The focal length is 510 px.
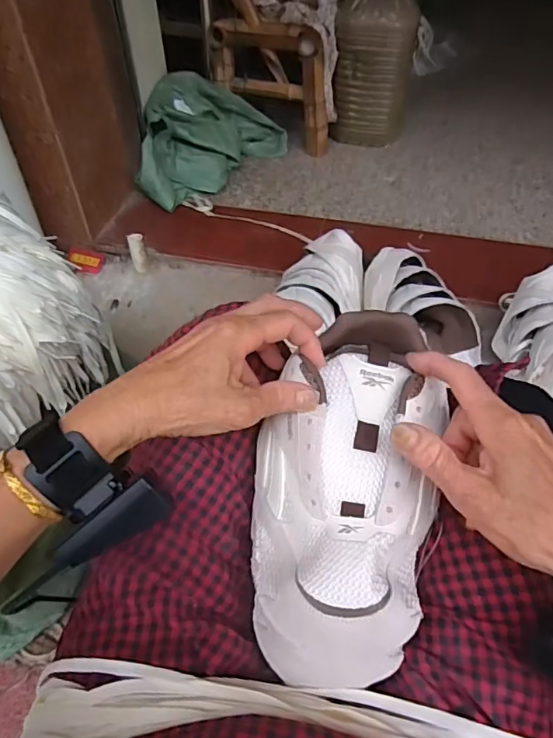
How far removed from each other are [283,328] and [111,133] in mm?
955

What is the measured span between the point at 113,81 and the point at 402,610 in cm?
113.0

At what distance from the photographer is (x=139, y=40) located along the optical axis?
3.809 ft

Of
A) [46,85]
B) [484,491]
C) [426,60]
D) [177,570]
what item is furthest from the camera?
[426,60]

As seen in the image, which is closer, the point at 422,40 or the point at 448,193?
the point at 448,193

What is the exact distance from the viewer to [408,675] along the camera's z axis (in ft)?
1.11

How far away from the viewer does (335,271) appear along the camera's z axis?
857mm

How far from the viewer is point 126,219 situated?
1.16 metres

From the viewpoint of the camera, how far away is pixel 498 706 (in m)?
0.31

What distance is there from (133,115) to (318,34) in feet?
1.49

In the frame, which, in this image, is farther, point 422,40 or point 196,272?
point 422,40

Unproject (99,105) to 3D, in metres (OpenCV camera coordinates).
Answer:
(-0.361, -0.539, 1.042)

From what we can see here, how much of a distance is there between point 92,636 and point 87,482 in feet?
0.43

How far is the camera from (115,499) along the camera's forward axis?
31.0cm

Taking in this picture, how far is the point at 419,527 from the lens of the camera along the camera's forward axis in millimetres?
352

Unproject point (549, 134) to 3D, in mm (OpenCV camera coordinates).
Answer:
(741, -638, 1384)

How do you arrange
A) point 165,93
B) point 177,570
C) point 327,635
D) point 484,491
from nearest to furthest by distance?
point 484,491, point 327,635, point 177,570, point 165,93

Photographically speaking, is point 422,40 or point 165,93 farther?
point 422,40

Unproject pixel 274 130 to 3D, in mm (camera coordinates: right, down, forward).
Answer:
(-5, -638, 1361)

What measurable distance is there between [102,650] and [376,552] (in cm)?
19.8

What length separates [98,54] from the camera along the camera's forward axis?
1001mm

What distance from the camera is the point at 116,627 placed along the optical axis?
35.5cm

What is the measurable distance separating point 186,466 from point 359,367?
0.490ft
